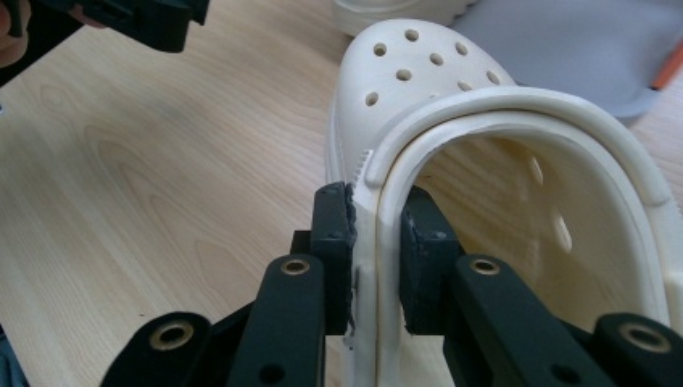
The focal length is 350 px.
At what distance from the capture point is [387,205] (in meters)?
0.088

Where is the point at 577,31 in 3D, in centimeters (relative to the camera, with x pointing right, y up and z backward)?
(16.4, 11.2, -24.0)

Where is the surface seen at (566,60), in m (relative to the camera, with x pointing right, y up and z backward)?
(0.150, 0.088, -0.232)

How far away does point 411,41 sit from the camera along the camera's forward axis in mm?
169

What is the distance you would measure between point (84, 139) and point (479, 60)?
323 millimetres

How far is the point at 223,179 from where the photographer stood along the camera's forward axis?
25.5cm

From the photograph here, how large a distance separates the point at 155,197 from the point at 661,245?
27.9 centimetres

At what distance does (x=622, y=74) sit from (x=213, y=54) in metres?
0.318

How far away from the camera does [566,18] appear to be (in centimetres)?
24.8

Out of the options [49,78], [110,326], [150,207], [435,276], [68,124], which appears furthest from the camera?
[49,78]

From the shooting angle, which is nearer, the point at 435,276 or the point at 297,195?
the point at 435,276

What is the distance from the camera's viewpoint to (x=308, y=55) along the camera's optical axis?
0.977ft

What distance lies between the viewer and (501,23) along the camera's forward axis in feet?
0.850

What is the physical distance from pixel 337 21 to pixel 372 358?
244 millimetres

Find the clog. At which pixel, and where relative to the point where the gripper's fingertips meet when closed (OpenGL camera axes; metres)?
(419, 73), offset (0.023, 0.055, -0.029)

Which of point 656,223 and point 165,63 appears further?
point 165,63

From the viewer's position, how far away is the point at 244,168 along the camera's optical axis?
256 millimetres

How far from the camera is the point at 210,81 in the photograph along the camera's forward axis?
307mm
